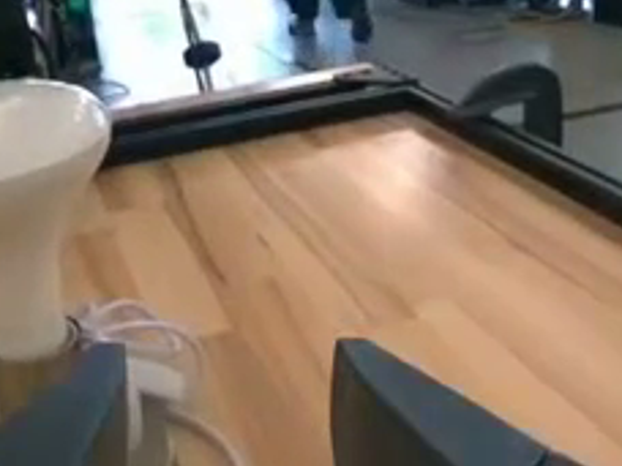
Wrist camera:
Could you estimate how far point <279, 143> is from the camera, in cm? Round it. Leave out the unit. 77
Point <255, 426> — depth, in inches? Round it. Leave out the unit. 16
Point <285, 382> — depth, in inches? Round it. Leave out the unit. 18
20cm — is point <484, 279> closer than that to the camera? Nope
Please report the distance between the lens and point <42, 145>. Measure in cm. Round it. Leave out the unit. 30
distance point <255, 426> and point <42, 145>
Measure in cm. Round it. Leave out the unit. 18
